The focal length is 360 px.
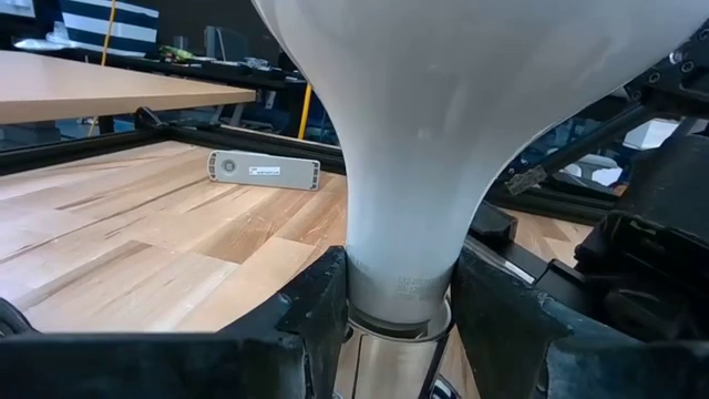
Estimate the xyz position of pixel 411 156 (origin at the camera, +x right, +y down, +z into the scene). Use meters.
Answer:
(0.011, -0.009, 0.074)

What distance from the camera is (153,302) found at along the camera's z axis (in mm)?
197

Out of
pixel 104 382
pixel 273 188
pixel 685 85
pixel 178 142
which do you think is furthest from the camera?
pixel 178 142

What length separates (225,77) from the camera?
1353mm

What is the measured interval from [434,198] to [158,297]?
0.609 feet

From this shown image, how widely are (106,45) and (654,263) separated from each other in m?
1.802

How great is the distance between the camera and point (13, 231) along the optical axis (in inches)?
9.57

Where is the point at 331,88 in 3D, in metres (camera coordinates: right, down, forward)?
(-0.005, -0.023, 0.072)

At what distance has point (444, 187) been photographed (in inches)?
3.08

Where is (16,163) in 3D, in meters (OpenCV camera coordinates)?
(-0.341, -0.039, 0.355)

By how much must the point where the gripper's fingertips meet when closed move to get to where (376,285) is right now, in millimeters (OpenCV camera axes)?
(-5, 2, -16)

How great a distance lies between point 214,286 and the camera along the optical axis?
0.219m

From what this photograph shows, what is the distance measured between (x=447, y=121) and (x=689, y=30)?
0.043m

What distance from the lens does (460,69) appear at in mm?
61

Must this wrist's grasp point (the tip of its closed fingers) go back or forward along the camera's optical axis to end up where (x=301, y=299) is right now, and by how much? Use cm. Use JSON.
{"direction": "back", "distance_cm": 3.8}

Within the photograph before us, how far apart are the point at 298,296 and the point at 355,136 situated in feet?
0.116

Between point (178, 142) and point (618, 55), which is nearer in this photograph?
point (618, 55)

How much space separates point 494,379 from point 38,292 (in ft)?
0.759

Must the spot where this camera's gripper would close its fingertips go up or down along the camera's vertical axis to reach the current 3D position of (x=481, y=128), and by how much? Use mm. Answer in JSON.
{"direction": "up", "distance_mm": 33}

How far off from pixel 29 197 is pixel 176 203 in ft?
0.364

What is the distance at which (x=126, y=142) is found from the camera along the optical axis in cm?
48.3

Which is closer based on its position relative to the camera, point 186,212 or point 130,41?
point 186,212

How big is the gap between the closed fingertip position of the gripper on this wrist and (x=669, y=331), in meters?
0.114

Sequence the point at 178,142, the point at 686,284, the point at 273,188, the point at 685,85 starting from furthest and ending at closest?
the point at 178,142
the point at 273,188
the point at 685,85
the point at 686,284

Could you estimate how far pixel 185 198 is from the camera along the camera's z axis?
33.9 centimetres

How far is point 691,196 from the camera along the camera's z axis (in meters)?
0.137

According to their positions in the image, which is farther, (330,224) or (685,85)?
(330,224)
